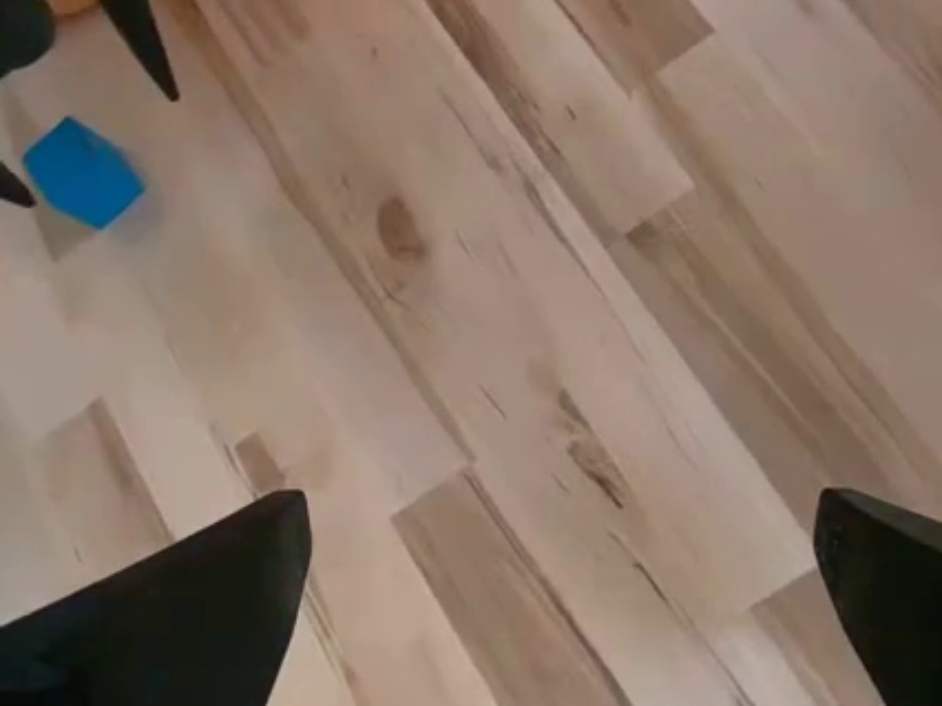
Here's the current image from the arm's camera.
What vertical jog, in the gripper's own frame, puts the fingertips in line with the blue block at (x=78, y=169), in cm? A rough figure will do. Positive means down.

-4

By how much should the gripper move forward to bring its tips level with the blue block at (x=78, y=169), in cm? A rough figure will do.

23

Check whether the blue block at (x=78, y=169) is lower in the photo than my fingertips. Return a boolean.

False

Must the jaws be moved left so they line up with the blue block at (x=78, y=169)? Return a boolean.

True

